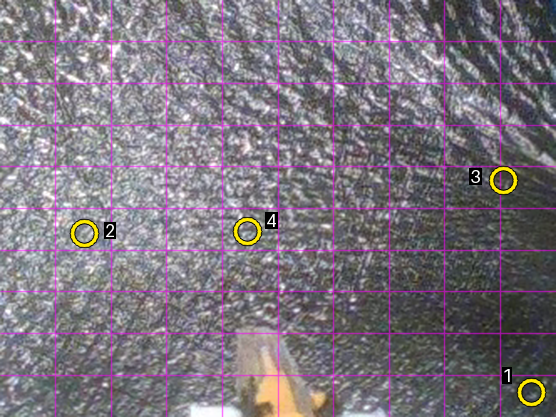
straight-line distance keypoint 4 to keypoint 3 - 11 cm.
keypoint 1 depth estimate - 39 cm.
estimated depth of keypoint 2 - 39 cm.
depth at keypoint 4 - 40 cm.
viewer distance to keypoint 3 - 41 cm.
